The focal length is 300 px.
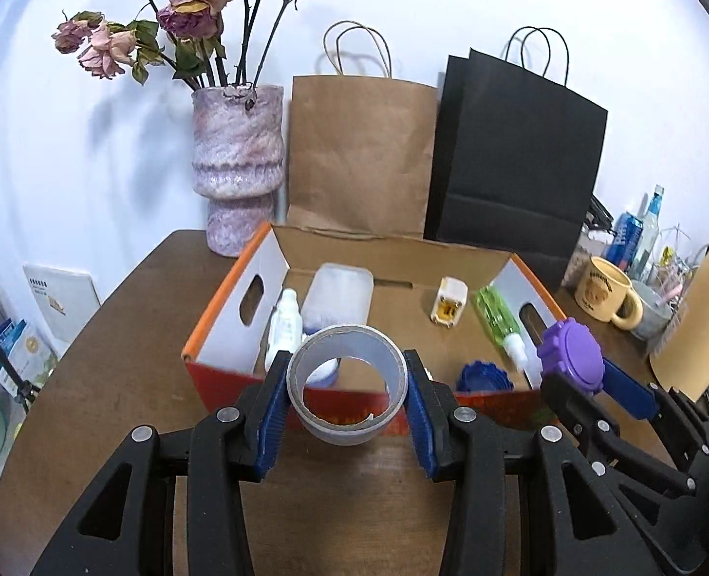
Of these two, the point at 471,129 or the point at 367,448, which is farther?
the point at 471,129

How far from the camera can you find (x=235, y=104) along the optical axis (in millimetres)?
278

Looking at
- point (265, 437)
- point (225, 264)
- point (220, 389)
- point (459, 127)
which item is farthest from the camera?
point (225, 264)

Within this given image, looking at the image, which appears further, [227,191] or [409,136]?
[409,136]

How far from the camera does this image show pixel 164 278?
34.5 centimetres

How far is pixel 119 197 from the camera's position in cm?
44.3

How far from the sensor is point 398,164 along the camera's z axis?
376 mm

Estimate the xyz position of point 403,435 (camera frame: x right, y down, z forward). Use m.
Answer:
(0.040, 0.116, 0.214)

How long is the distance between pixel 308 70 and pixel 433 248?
1.041ft

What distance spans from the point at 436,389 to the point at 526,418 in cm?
17.9

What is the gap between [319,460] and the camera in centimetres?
19.1

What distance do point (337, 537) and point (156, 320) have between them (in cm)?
28.0

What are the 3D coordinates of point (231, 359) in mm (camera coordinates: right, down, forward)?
(-95, 56, 215)

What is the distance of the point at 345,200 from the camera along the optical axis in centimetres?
40.4

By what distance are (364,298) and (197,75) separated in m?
0.33

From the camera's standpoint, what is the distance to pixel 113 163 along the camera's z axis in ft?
1.32

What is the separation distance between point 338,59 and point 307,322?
37.0 cm

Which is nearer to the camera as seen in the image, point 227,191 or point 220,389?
point 220,389

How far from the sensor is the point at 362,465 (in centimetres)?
19.2

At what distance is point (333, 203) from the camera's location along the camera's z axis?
41.1 centimetres

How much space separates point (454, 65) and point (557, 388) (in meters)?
0.40

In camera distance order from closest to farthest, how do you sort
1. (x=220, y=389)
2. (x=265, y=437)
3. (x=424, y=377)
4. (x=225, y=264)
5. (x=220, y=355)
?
(x=265, y=437) → (x=424, y=377) → (x=220, y=389) → (x=220, y=355) → (x=225, y=264)

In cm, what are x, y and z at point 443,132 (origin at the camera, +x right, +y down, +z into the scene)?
(12.1, -20.8, 35.2)
